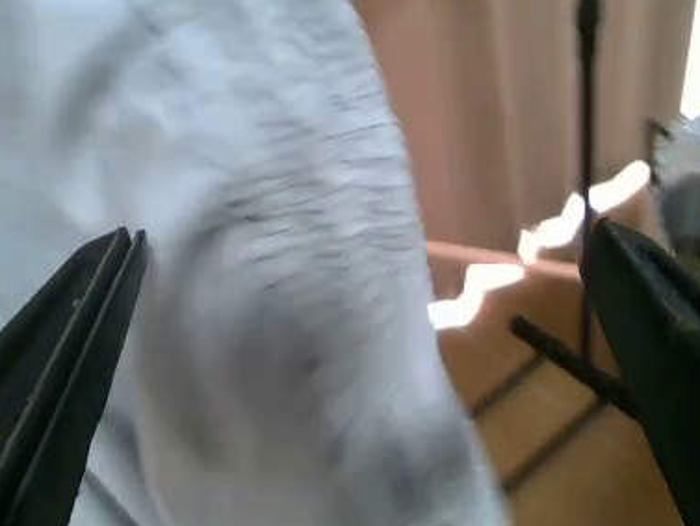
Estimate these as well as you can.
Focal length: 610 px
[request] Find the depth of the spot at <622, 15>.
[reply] 125.6 cm
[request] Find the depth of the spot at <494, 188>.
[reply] 126.1 cm
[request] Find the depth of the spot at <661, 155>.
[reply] 101.8 cm
